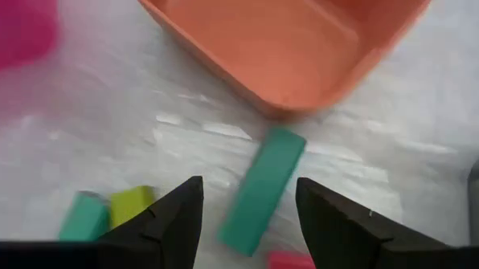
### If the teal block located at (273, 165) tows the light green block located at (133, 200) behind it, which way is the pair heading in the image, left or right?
right

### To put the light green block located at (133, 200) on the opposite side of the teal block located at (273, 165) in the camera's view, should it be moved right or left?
right

